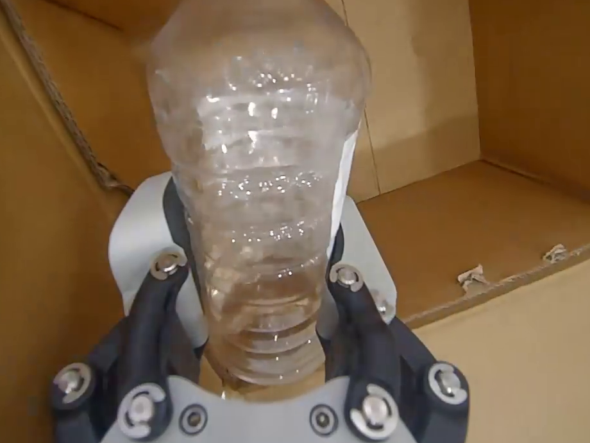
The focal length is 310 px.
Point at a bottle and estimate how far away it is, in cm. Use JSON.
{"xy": [260, 79], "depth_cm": 7.3}
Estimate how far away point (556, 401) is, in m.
0.167
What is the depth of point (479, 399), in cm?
17.2
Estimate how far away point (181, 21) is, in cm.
7.8
